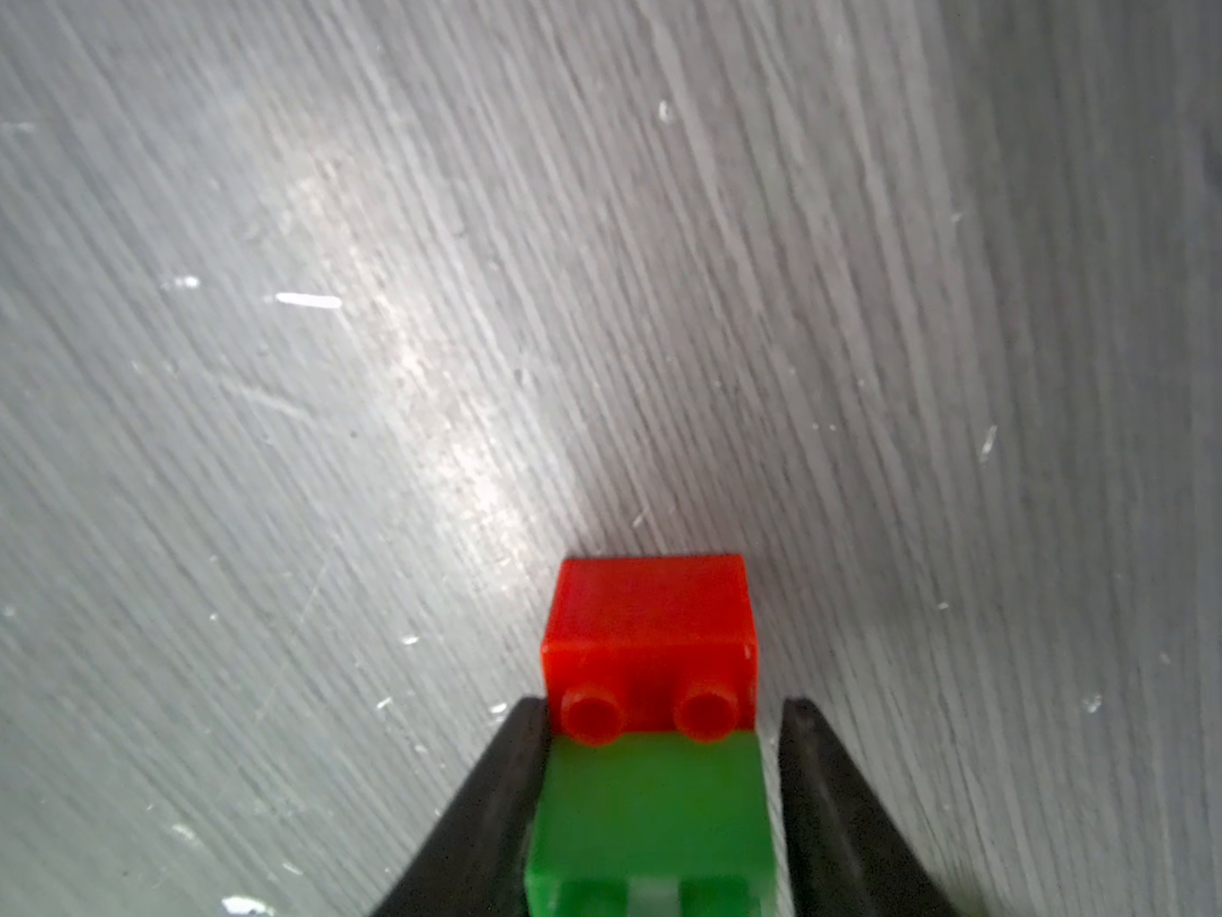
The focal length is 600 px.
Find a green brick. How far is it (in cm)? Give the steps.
Location: (649, 821)
Endpoints: (534, 824), (769, 824)
Apparent size = 769 - 534 = 235 px
True size: about 3.0 cm
Depth = focal length * true size / apparent size = 600 * 3.0 / 235 = 7.7 cm
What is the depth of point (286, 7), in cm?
7.5
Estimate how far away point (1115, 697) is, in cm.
11.5
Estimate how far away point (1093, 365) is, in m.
0.092
